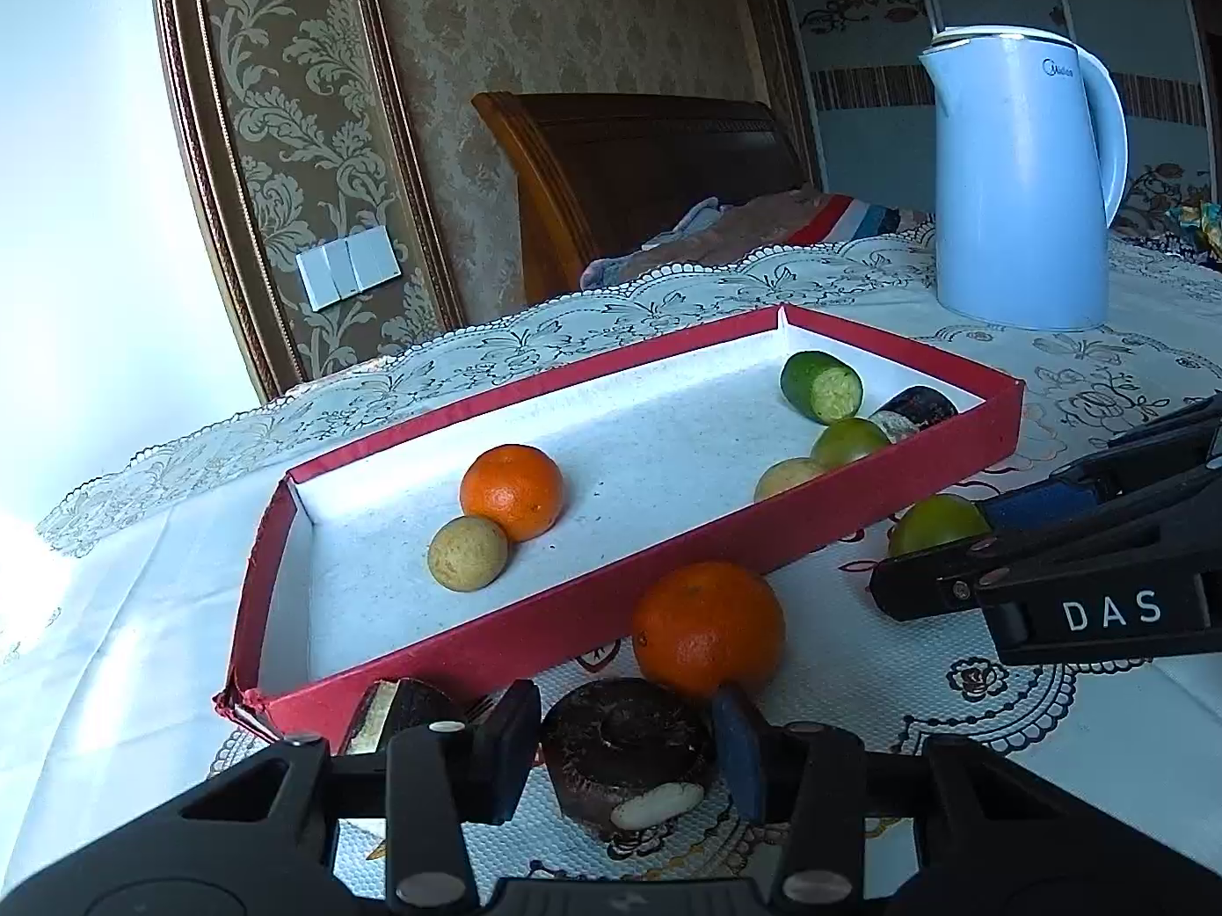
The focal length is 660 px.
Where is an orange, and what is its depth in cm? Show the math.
Pixel: (709, 625)
Opposite edges: (633, 641), (783, 618)
Size in pixels = √((783 - 633)² + (641 - 618)²) = 152 px
True size ≈ 4.2 cm
Depth = focal length · true size / size in pixels = 660 · 4.2 / 152 = 18.2 cm
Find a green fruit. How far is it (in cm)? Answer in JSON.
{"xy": [942, 518], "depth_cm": 18.1}
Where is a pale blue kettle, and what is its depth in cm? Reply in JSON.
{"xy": [1030, 125], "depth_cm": 32.8}
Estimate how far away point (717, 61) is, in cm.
196.7
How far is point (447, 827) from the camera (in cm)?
7.2
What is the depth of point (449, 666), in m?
0.183
